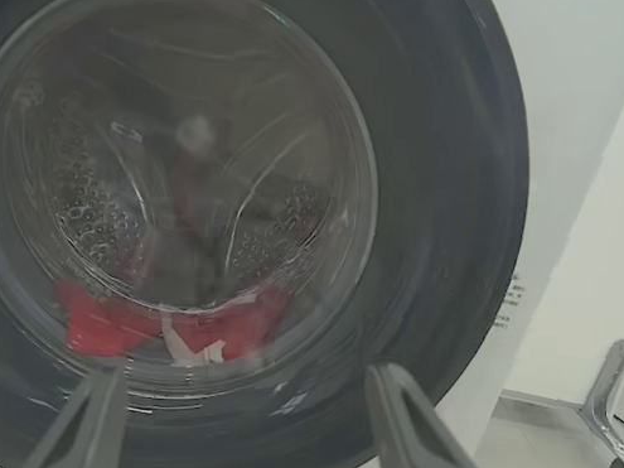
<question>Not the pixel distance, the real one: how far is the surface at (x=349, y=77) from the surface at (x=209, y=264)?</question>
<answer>184 millimetres</answer>
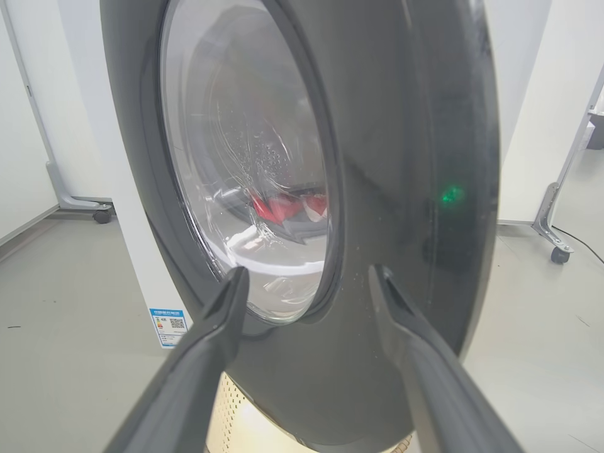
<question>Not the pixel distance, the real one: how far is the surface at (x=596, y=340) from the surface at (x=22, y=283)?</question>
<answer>1519 millimetres</answer>
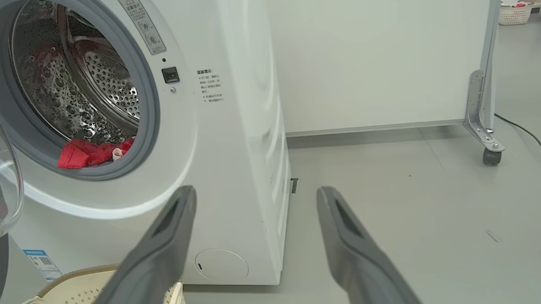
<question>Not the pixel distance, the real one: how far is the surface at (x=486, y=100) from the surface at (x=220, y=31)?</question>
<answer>929 millimetres</answer>
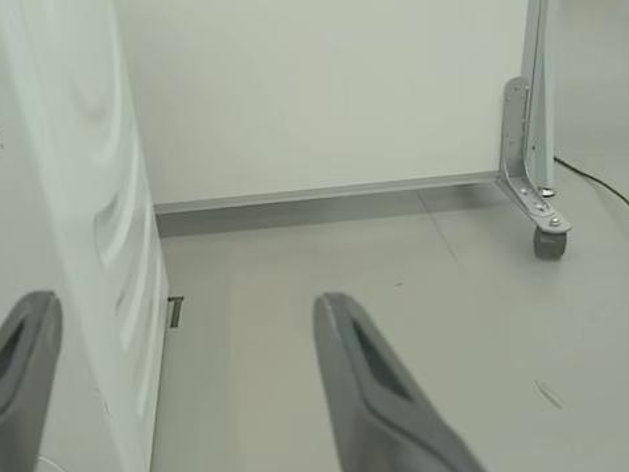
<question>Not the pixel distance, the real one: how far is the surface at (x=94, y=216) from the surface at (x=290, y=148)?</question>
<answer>573 millimetres</answer>
